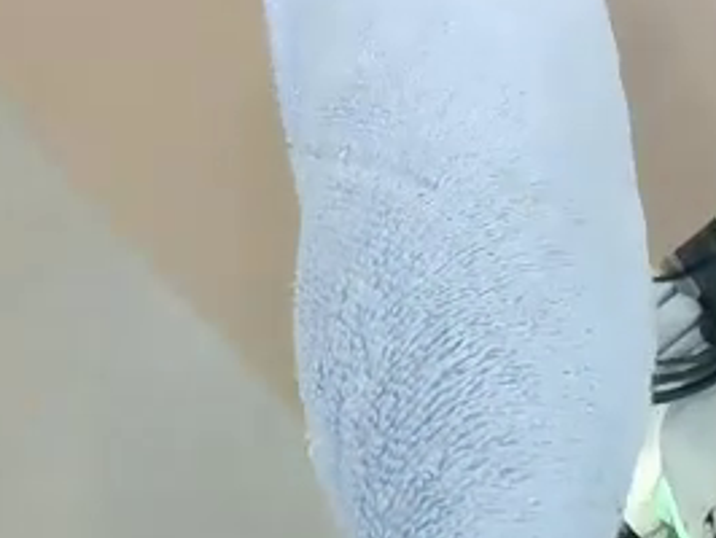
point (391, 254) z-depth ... 6 in
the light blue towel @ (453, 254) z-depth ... 5 in
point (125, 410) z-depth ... 63 in
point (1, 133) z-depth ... 60 in
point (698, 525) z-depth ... 23 in
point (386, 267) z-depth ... 6 in
